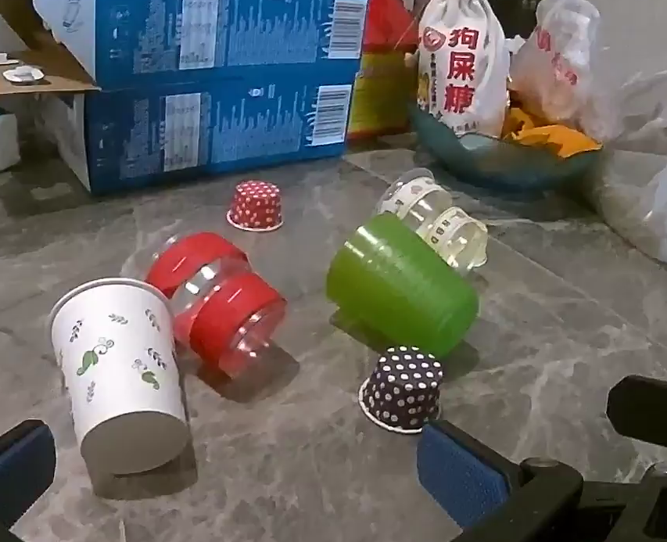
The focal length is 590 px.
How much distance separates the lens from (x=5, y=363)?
308mm

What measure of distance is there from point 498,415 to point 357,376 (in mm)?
91

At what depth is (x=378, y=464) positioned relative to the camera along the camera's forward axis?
11.64 inches

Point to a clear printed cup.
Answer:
[433, 218]

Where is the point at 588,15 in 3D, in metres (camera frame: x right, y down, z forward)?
(0.289, -0.276, 0.553)

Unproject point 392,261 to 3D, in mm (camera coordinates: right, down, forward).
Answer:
(36, -6, 359)

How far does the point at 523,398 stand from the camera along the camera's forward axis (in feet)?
1.176

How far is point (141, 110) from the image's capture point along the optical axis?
494 millimetres

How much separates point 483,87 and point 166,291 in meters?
0.425

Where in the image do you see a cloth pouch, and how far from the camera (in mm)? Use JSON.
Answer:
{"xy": [463, 58], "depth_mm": 583}

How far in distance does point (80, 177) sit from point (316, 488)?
395 millimetres

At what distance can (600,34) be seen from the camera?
571mm

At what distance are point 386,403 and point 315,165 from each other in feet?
1.247

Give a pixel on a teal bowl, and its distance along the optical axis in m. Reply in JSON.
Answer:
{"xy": [501, 165], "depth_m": 0.600}

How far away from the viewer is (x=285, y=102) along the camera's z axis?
593 millimetres

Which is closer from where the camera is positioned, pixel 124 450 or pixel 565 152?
pixel 124 450

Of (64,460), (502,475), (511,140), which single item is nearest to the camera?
(502,475)

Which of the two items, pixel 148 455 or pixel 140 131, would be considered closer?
pixel 148 455

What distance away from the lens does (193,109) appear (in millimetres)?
527

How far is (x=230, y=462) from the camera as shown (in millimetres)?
280
